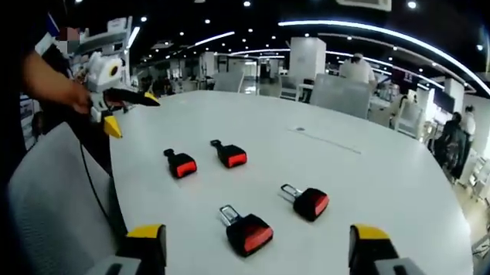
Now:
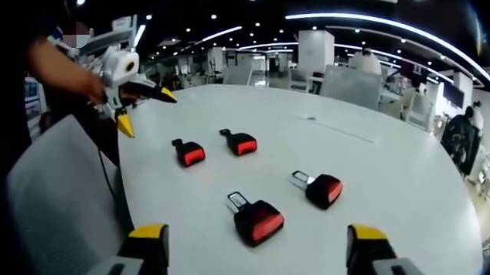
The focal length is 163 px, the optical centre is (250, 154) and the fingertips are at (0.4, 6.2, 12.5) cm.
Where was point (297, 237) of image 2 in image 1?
[286, 248]
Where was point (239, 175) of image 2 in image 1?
[230, 188]
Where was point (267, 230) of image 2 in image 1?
[257, 242]
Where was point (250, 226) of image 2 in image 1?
[242, 238]
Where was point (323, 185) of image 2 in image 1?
[310, 199]
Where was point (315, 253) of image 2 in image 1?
[303, 263]
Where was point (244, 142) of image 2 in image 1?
[235, 155]
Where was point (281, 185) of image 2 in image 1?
[270, 198]
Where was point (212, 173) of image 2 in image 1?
[203, 185]
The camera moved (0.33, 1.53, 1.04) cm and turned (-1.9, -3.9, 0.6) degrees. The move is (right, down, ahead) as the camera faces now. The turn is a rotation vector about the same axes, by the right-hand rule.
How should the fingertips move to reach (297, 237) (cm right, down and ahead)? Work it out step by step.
Match in image 1: (286, 248)
Lens distortion: too large to triangulate
Depth ≈ 18.0 cm
Right of the camera ≈ 5.9 cm
Down from the camera ≈ 10.4 cm
From the fingertips = (right, down, depth) − fingertips = (5.9, 10.4, 18.0) − (0.4, 6.2, 12.5) = (5.5, 4.2, 5.5) cm
Between the fingers? no
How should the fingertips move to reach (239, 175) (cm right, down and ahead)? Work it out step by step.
Match in image 1: (230, 188)
Lens distortion: small
Corrected for the turn = (230, 188) rotated by (1.9, 3.9, -0.6) degrees = (242, 182)
Parallax in y = 182 − 175 = 7 px, too small to triangulate
Depth ≈ 29.3 cm
Right of the camera = (x − centre x) × depth ÷ focal length = (239 − 250) × 29.3 ÷ 163 = -2.0 cm
Down from the camera = (y − centre y) × depth ÷ focal length = (175 − 154) × 29.3 ÷ 163 = 3.8 cm
From the fingertips = (right, down, depth) − fingertips = (-2.0, 3.8, 29.3) − (0.4, 6.2, 12.5) = (-2.4, -2.4, 16.8) cm
Between the fingers? no
